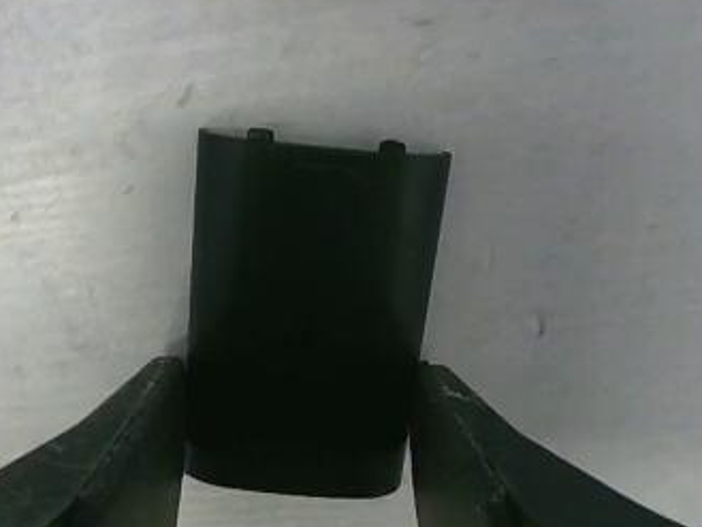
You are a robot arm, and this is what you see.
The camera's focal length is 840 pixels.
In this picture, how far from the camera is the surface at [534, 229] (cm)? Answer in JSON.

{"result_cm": 14.1}

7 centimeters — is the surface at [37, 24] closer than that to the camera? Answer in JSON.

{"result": false}

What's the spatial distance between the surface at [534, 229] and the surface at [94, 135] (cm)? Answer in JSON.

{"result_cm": 7.3}

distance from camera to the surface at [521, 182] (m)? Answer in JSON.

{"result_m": 0.138}

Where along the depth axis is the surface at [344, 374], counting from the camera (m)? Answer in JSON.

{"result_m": 0.139}

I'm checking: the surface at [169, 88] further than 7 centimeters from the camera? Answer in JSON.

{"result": true}

